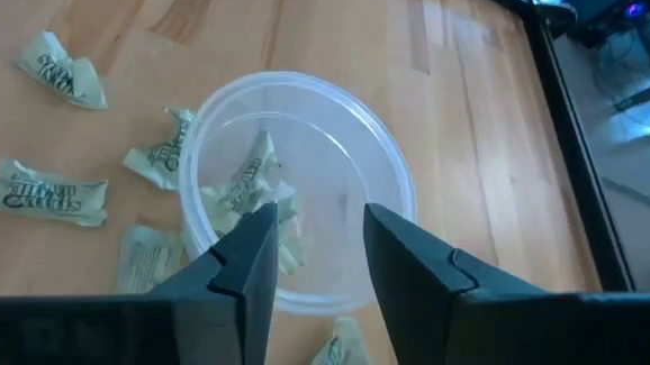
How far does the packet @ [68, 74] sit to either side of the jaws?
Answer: 14.0 cm left to line up with the packet @ [68, 74].
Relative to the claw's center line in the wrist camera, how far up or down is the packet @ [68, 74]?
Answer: Just 2.9 cm up.
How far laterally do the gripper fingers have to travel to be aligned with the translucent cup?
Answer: Roughly 1.4 cm right.
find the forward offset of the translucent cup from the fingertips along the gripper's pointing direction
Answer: About 9.3 cm.
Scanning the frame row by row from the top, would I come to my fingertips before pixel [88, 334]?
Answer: Yes.
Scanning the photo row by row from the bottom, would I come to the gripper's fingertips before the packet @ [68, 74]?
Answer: Yes.
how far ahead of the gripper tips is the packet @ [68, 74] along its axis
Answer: Roughly 11.6 cm ahead of the tips.
